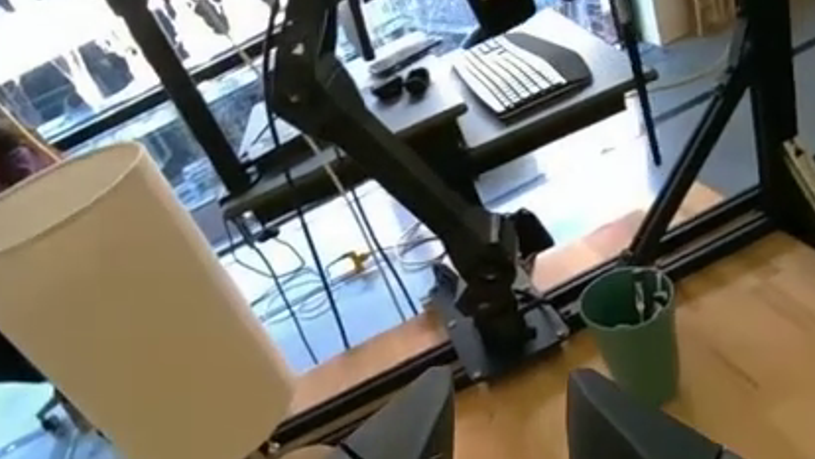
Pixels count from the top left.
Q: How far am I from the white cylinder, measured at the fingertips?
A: It measures 40.4 cm.
